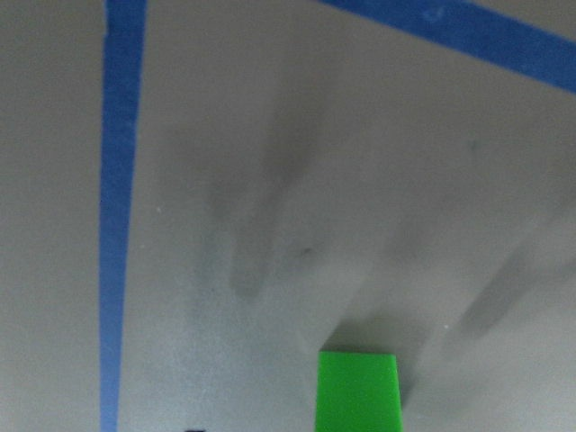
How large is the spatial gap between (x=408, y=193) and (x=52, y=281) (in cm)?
14.1

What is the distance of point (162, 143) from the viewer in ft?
0.397

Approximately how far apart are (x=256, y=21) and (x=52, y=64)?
5.6 centimetres

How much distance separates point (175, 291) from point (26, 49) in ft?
0.309

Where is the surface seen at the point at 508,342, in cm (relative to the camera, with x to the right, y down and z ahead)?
(8.5, 4.9, 16.1)

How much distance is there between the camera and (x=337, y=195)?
126 mm

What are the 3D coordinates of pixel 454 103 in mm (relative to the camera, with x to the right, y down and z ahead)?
(42, -28, 105)

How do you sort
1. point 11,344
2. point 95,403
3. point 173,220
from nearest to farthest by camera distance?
point 173,220 → point 11,344 → point 95,403

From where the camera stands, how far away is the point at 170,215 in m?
0.138

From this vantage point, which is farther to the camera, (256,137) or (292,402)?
(292,402)

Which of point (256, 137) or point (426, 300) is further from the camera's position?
point (426, 300)

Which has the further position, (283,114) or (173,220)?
(173,220)

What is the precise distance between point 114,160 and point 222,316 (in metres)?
0.076

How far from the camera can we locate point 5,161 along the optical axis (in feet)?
0.429

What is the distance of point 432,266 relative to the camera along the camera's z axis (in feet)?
0.460

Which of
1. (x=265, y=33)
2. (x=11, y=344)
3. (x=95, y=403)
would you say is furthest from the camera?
(x=95, y=403)

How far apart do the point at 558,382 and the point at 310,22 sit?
0.578ft

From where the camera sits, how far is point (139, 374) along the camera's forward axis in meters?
0.206

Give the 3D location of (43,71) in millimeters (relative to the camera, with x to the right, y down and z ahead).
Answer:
(-65, -38, 110)

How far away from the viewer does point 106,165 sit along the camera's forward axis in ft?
0.420

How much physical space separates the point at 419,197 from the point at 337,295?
0.051 meters

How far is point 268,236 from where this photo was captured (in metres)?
0.139

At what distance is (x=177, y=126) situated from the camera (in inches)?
4.60
